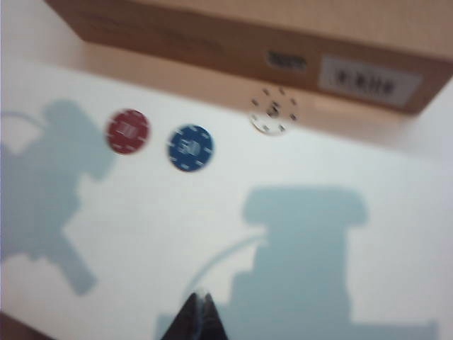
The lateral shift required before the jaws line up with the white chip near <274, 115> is 0.040 meters to the right.
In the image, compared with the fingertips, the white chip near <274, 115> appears higher.
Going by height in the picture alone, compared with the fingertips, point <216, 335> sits lower.
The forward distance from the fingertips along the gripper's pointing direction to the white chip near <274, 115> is 0.177 meters.
